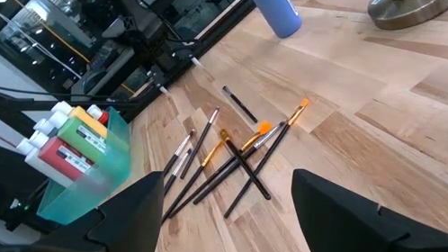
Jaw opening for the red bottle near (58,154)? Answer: about 4.4 centimeters
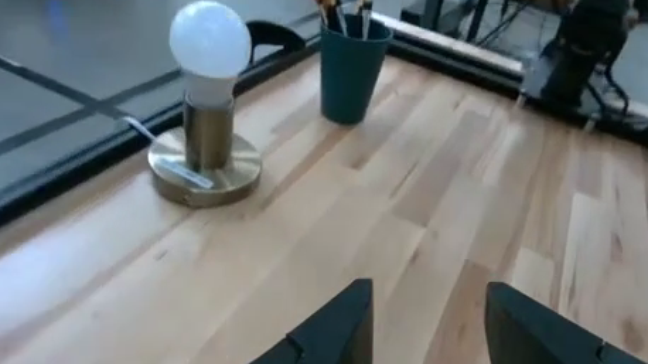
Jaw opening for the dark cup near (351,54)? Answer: about 6.4 centimeters
